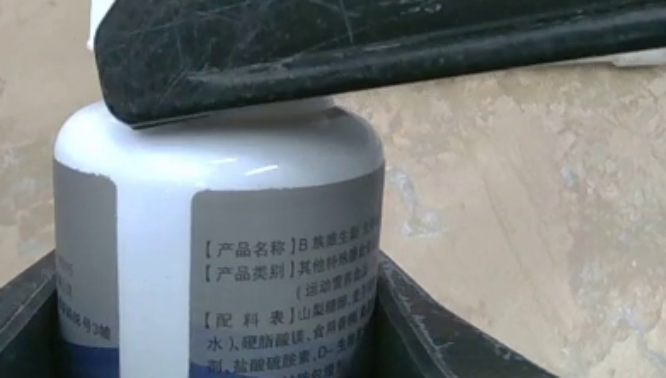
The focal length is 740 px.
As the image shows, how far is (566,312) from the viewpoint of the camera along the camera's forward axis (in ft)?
1.545

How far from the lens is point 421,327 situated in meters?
0.102

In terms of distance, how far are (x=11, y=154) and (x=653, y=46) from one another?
468mm

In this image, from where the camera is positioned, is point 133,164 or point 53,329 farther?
point 53,329

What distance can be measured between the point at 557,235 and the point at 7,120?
14.84 inches

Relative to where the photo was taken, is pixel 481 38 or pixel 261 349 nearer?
pixel 481 38

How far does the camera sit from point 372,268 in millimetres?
108

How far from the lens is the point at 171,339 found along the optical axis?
0.094 meters

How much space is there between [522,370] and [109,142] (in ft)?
0.188

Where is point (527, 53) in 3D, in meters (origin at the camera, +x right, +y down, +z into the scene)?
(0.019, -0.013, 0.074)

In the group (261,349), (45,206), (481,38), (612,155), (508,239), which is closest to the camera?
(481,38)

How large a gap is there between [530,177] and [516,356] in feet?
1.441

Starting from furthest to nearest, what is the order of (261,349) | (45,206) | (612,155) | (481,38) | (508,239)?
(612,155), (508,239), (45,206), (261,349), (481,38)

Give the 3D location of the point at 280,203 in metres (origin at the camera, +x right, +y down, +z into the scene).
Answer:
(-0.007, 0.002, 0.091)

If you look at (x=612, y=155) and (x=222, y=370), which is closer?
(x=222, y=370)

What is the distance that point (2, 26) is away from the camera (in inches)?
20.58

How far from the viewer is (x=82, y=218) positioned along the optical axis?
9.4 cm

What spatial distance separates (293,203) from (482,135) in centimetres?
45.6

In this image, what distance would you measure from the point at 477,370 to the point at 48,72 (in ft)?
1.595

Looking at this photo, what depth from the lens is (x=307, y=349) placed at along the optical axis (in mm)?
99

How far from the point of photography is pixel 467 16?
7.6 cm

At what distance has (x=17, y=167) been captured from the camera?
466 millimetres

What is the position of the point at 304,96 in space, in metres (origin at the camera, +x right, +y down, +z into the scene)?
(-0.003, -0.011, 0.083)
